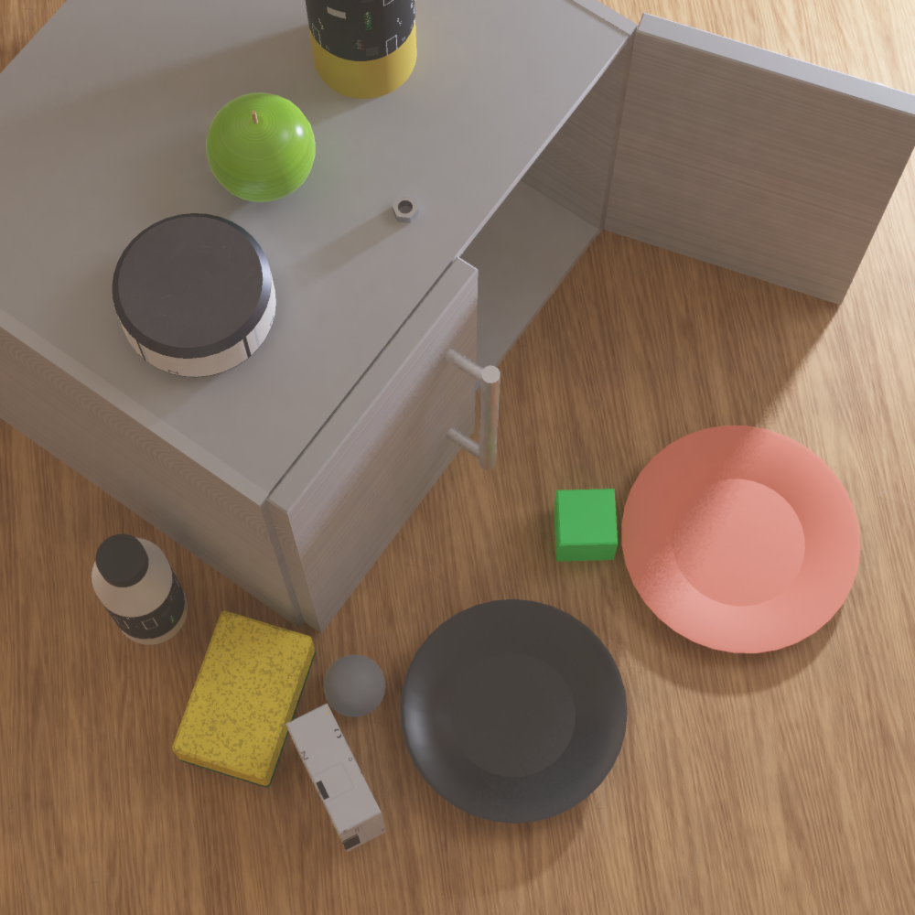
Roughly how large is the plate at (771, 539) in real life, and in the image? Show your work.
Real size ≈ 15.7 cm
Edge pixels: (622, 539), (859, 539)
Apparent size = 859 - 622 = 237 px
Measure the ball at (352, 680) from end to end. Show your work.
Real size ≈ 3.9 cm
Edge pixels: (344, 656), (364, 714)
Apparent size = √((364 - 344)² + (714 - 656)²) = 61 px
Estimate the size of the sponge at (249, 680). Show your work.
Real size ≈ 9.8 cm
Edge pixels: (219, 772), (269, 624)
Apparent size = √((269 - 219)² + (772 - 624)²) = 156 px
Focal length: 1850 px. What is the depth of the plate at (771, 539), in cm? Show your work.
Distance = focal length × real size / apparent size = 1850 × 15.7 / 237 = 122.6 cm
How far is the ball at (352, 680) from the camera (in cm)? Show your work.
Distance = focal length × real size / apparent size = 1850 × 3.9 / 61 = 118.3 cm
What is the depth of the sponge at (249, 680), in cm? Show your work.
Distance = focal length × real size / apparent size = 1850 × 9.8 / 156 = 116.2 cm
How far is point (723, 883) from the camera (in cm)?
116.7
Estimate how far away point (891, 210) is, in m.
1.326
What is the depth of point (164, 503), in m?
1.152
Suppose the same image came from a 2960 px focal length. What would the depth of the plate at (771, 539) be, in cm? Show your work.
Distance = focal length × real size / apparent size = 2960 × 15.7 / 237 = 196.1 cm
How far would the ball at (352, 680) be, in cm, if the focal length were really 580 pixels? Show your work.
Distance = focal length × real size / apparent size = 580 × 3.9 / 61 = 37.1 cm
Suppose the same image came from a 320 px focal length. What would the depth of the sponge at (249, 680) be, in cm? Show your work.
Distance = focal length × real size / apparent size = 320 × 9.8 / 156 = 20.1 cm
